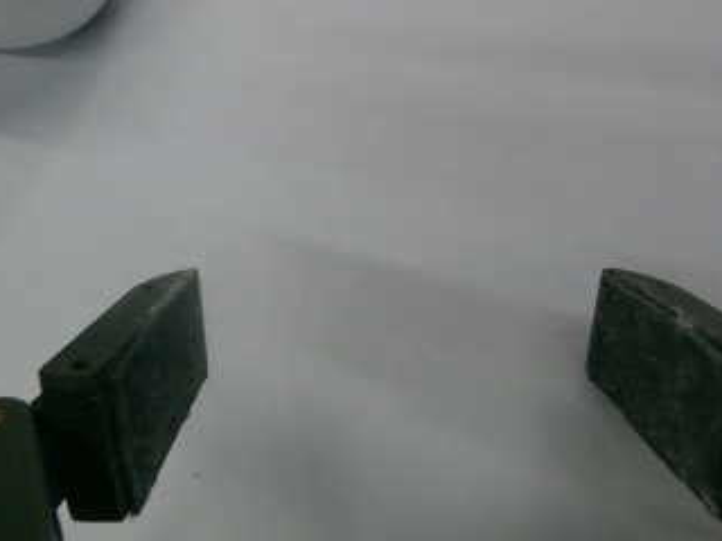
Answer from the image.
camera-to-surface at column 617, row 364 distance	8 centimeters
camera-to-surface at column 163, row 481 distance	12 centimeters
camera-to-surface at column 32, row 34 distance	16 centimeters
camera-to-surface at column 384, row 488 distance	11 centimeters
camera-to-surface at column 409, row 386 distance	11 centimeters
